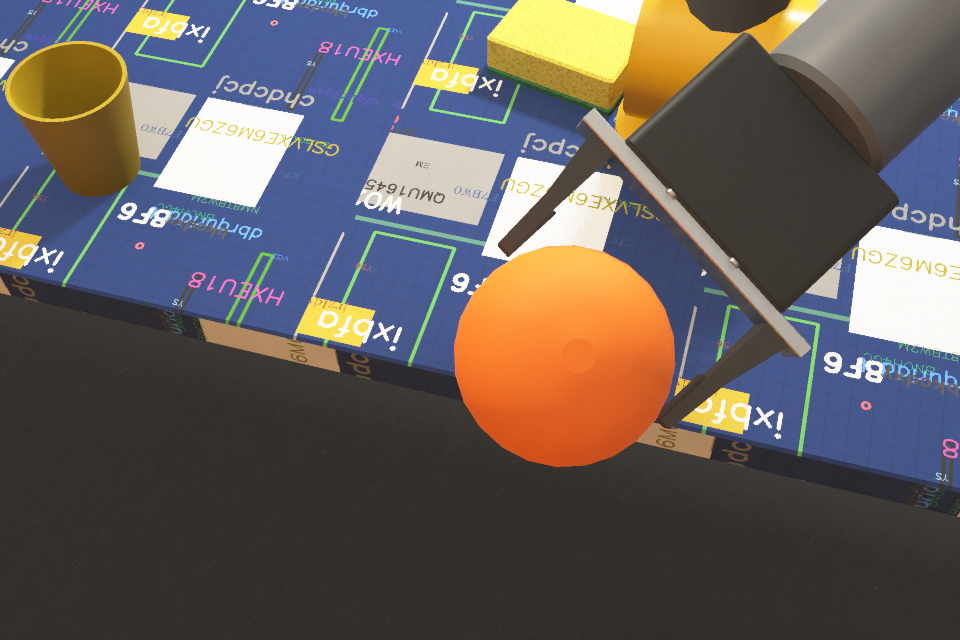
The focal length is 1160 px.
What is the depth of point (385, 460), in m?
1.500
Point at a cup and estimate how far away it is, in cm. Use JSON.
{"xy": [87, 139], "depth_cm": 76.4}
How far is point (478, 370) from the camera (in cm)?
39.7
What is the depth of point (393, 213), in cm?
80.3
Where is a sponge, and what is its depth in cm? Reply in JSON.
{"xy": [563, 52], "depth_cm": 84.7}
